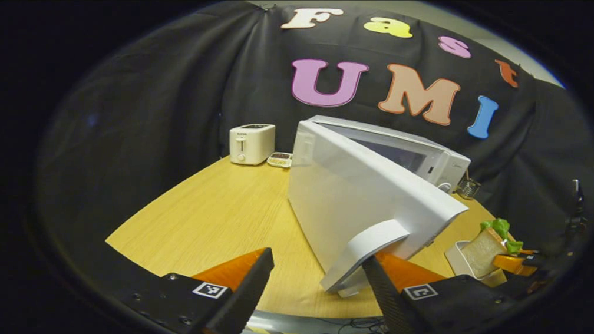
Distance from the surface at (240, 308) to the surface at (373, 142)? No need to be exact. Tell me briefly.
Somewhere around 410 mm.
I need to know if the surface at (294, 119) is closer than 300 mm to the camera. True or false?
false
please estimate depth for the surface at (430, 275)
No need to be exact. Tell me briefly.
Approximately 73 mm.
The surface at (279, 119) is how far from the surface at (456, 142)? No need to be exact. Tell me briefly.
Estimated: 841 mm.
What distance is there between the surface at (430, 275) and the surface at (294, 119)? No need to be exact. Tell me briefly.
790 mm or so.
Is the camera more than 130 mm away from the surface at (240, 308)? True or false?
false
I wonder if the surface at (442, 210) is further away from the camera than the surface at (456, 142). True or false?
false
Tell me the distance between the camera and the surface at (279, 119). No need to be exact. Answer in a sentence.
The surface at (279, 119) sits about 806 mm away.
